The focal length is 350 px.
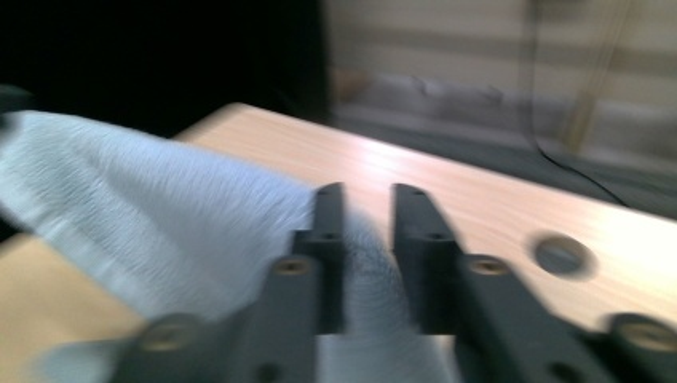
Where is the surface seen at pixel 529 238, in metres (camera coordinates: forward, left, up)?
(0.325, -0.180, -0.045)

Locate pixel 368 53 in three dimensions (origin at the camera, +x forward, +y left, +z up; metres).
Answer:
(1.561, -0.136, 0.621)

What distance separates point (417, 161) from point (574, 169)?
45.25 inches

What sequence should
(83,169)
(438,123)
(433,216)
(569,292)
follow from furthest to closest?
(438,123) > (569,292) > (83,169) > (433,216)

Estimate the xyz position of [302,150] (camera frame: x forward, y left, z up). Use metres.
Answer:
(0.500, 0.051, 0.058)

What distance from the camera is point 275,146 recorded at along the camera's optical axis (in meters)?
0.521

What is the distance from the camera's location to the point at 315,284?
0.065 m

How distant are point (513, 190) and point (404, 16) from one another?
3.960 feet

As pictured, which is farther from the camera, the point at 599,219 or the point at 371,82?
the point at 371,82

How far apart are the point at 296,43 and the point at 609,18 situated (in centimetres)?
96.0

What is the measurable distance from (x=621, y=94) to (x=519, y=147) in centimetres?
36.5

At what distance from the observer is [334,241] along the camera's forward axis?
0.077 meters

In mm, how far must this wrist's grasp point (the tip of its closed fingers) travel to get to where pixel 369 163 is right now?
343

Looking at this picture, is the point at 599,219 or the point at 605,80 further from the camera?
the point at 605,80

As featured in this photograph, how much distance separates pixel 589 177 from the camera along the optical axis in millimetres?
1244

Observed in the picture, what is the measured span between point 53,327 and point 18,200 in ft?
0.767

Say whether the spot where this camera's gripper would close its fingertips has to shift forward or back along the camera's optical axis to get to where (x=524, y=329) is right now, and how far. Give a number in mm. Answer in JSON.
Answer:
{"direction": "back", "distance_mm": 58}

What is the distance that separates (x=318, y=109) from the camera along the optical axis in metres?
1.339

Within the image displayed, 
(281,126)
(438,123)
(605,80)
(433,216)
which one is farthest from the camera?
(438,123)

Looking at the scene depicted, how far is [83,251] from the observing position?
16.9 cm

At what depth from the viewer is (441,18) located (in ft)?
4.245

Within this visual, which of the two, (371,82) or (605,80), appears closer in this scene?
(605,80)

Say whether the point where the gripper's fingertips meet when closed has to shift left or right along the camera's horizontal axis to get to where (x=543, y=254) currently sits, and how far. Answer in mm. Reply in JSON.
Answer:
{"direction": "right", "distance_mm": 176}

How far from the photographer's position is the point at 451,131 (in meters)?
1.579

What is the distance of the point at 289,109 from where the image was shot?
124.4 centimetres

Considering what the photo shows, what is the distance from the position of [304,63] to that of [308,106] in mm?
163

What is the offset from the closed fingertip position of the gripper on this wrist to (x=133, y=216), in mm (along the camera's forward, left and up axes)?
(57, 109, -6)
